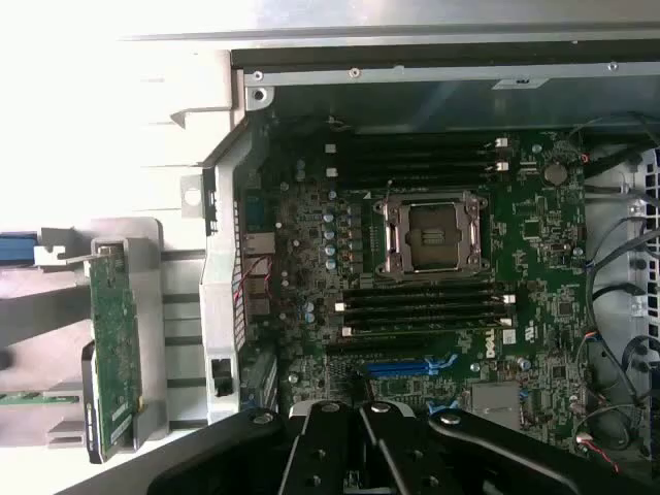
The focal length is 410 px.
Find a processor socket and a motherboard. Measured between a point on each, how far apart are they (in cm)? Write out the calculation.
Processor socket: pixel (431, 229), depth ≈ 36.1 cm
Motherboard: pixel (414, 263), depth ≈ 36.0 cm
Offset in the image plane ≈ 3.4 cm
Depth offset = 36.1 − 36.0 = 0.1 cm
Straight-line distance = √(offset in the image plane² + depth offset²) = √(3.4² + 0.1²) = 3.4 cm
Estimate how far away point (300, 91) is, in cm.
22.3
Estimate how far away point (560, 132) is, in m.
0.364
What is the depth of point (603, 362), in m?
0.381
